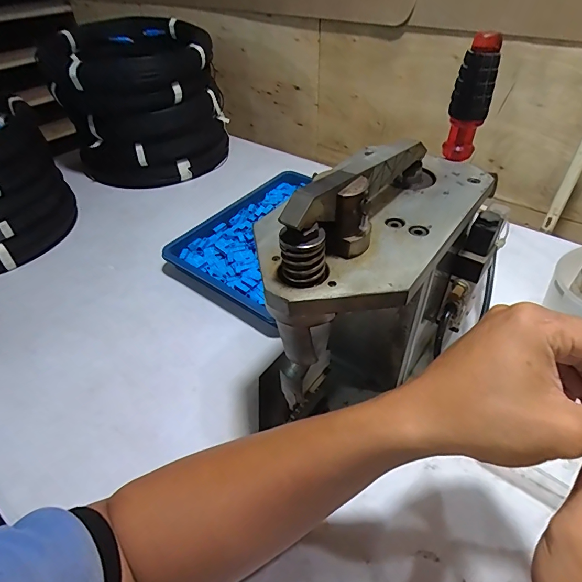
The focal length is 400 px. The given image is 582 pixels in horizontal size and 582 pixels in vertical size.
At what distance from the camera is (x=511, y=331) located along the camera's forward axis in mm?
209

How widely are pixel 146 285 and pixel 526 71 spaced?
69.7 centimetres

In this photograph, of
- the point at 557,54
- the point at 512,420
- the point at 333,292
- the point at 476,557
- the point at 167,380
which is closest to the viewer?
the point at 512,420

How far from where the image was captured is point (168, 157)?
0.750m

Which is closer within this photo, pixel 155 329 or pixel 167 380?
pixel 167 380

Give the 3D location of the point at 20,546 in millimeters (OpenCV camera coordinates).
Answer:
(-149, 140, 219)

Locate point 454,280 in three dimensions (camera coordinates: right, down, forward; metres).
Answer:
(0.167, -0.011, 0.403)

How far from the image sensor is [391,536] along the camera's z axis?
0.349 metres

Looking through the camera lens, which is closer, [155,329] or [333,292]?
[333,292]

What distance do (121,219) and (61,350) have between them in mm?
275

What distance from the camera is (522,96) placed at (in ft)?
2.160

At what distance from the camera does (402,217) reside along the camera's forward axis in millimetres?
318

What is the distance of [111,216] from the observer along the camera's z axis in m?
0.691

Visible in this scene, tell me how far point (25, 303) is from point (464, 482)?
603 millimetres

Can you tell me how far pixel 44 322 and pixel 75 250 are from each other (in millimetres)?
143

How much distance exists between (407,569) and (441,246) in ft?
0.876

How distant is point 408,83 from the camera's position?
2.506ft

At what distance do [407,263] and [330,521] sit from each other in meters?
0.243

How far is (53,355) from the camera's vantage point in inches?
20.01

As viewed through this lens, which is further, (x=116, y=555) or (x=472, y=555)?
(x=472, y=555)

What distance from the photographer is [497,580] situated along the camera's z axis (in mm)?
324

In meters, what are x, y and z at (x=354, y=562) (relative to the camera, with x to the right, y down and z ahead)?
(0.054, 0.229, 0.334)

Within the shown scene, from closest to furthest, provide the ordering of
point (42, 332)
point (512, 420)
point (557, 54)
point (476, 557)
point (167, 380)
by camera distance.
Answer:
point (512, 420), point (476, 557), point (167, 380), point (42, 332), point (557, 54)
